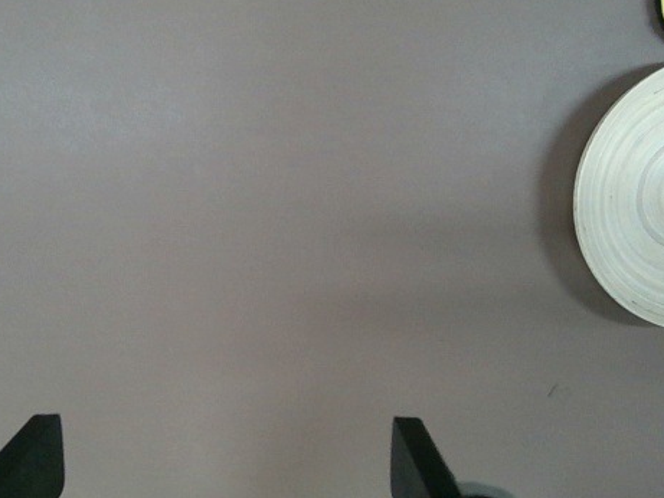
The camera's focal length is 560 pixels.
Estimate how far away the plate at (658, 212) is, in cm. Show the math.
Actual size ≈ 25.9 cm
Edges: (645, 78), (645, 318)
Apparent size = 318 - 78 = 240 px
Depth = focal length × actual size / apparent size = 560 × 25.9 / 240 = 60.4 cm
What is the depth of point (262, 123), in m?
0.621
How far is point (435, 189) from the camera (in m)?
0.632
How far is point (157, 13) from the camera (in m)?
0.604
